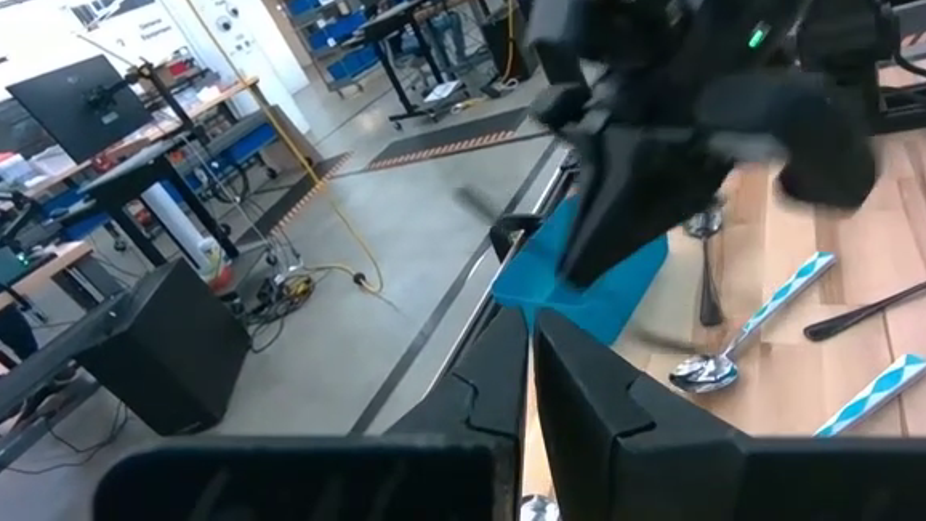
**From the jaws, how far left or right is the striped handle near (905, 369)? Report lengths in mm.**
279 millimetres to the right, roughly.

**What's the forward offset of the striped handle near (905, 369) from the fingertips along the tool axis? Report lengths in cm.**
Something like 20.3 centimetres.

